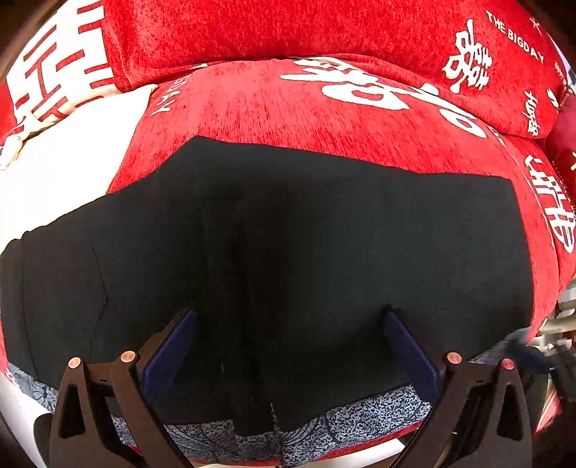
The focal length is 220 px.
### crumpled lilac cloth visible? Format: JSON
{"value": false}

### At which pixel can you see the black fabric pants, and how far away, in mm? Format: JSON
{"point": [288, 234], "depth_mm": 114}

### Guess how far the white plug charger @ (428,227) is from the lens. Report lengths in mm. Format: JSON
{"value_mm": null}

